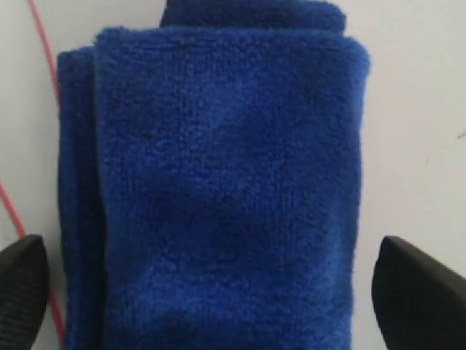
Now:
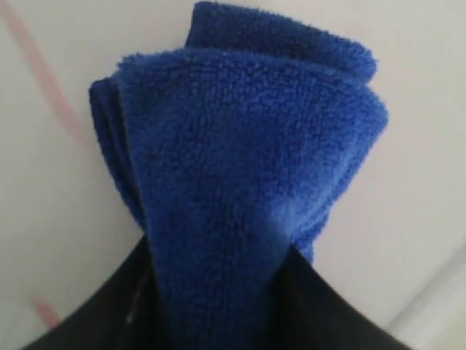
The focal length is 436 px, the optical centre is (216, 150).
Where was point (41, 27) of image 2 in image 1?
hidden
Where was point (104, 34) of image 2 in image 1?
hidden
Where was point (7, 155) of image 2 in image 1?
hidden
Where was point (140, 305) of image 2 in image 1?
on the gripper
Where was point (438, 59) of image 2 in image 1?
out of view
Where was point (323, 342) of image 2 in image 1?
on the gripper
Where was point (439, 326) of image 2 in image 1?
out of view
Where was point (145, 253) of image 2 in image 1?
on the gripper
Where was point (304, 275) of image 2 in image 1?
on the gripper
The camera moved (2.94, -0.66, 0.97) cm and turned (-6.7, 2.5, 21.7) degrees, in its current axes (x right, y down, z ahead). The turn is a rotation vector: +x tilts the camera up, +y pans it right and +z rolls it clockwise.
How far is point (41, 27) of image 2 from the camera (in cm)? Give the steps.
Same point in image 1: hidden, so can't triangulate
Depth ≈ 12.5 cm
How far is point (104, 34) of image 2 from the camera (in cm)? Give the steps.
Same point in image 1: hidden, so can't triangulate
Depth ≈ 12.9 cm
